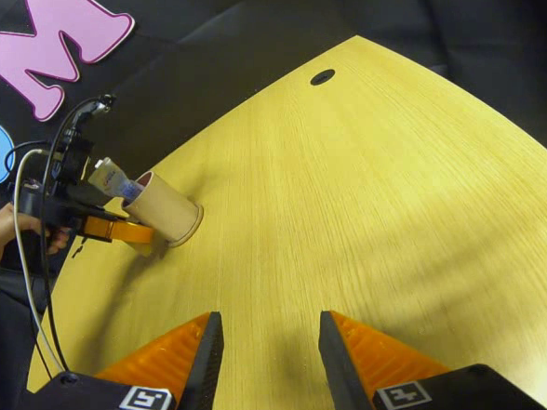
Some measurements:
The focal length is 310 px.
Can you tell how far pixel (323, 280) is from the camera (m)?
Answer:
0.255 m
Is pixel (307, 140) less than 0.6 m away from where the picture was taken? Answer yes or no.
Answer:
Yes
What depth does the camera see pixel (477, 277) at (m)?
Answer:
0.174 m
Pixel (210, 266) and pixel (180, 83): which of them is farther from the lens?
Answer:
Pixel (180, 83)
